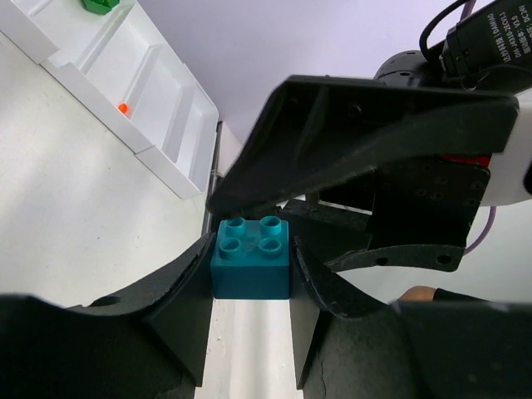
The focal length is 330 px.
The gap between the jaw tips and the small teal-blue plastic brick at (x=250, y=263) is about 2.5 cm.
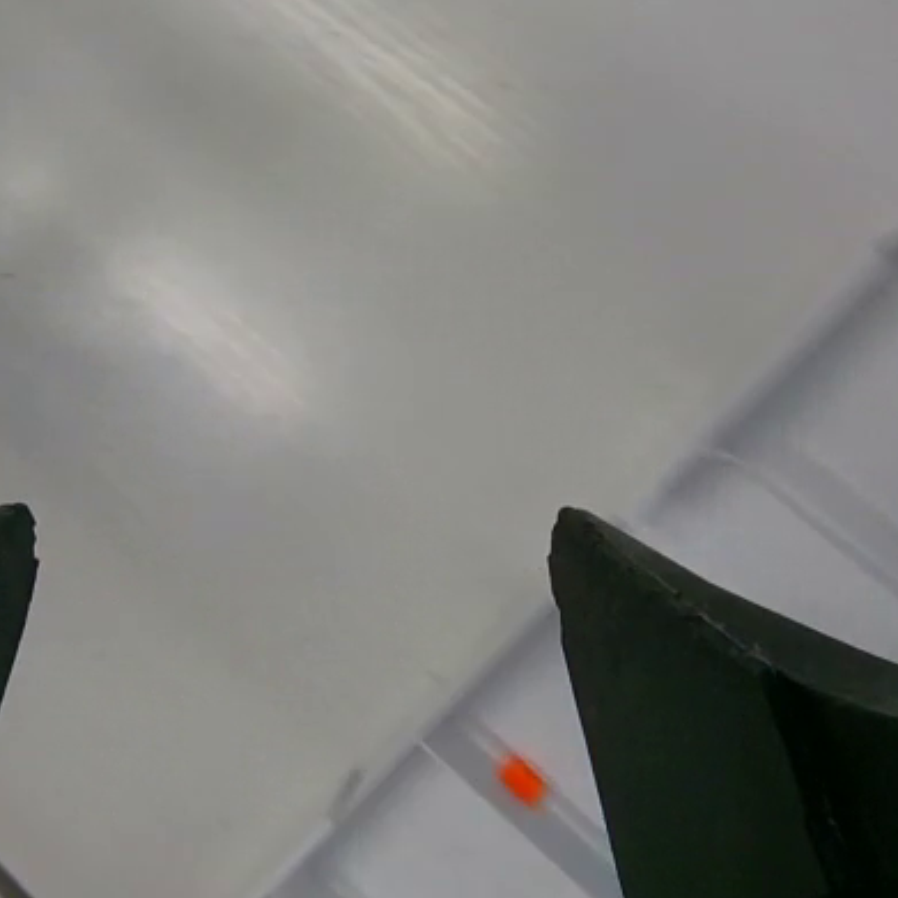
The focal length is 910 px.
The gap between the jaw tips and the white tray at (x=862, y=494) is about 26.5 cm.
